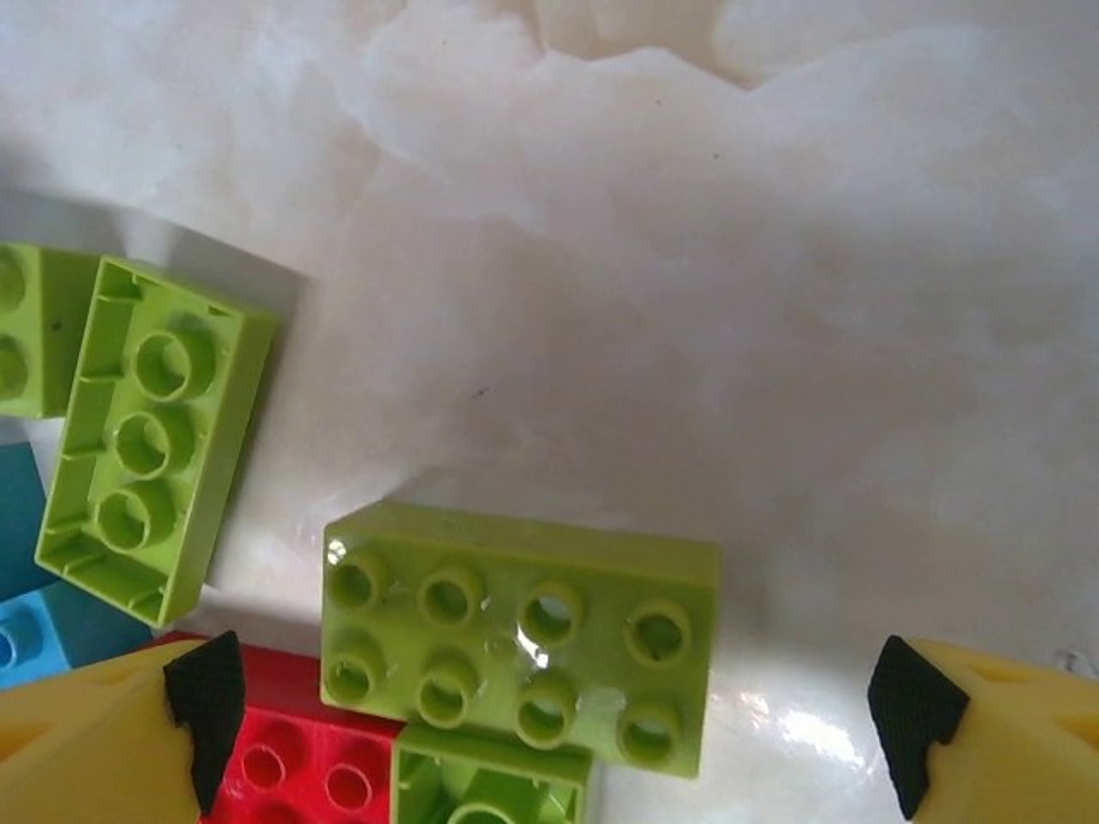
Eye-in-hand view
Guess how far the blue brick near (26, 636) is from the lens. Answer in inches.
I'd estimate 5in.
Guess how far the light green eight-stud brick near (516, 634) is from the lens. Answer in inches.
I'd estimate 4in.
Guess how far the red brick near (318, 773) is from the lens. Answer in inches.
I'd estimate 5in.
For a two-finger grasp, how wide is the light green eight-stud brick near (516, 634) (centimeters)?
Approximately 3cm.
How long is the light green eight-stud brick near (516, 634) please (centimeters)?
It comes to about 6cm.
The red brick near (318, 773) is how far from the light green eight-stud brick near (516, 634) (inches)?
Estimated: 2in.
